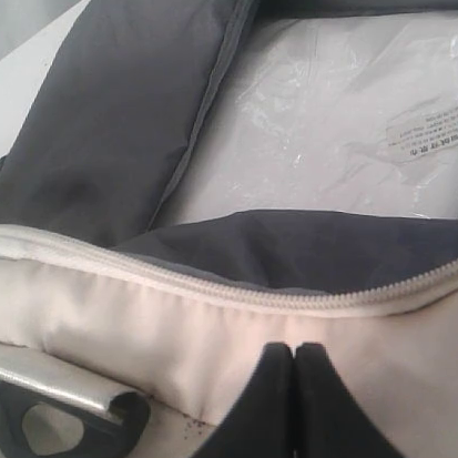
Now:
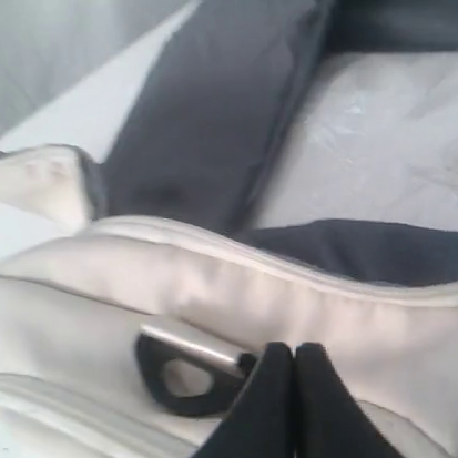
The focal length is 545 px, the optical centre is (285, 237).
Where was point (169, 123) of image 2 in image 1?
[80, 107]
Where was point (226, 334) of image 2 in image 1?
[106, 366]
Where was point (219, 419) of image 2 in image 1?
out of view
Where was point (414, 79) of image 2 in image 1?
[354, 46]
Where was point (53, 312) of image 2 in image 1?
out of view
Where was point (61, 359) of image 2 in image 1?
out of view
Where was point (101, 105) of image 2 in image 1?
[22, 92]
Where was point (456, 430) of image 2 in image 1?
out of view
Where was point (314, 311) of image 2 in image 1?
[211, 332]
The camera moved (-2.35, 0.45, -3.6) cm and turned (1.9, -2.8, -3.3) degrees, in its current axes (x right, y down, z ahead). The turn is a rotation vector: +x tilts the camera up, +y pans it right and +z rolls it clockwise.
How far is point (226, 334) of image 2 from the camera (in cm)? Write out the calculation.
In image 1: (106, 366)
Lens distortion: small
Corrected for the turn = (106, 366) rotated by (-1.9, 2.8, 3.3) degrees = (126, 373)
Disparity in x = 126 - 226 = -100 px
Pixels from centre = 126 - 285 = -159 px
Depth = (focal length × move right - pixels from centre × move ahead) / disparity = (545 × (-2.35) - (-159) × (-3.6)) / (-100) = (-1280.75 - 572.4) / (-100) = -1853.15 / (-100) = 18.5 cm
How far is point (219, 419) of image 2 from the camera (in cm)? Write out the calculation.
In image 1: out of view, so can't triangulate
Depth by eye ≈ 17.1 cm
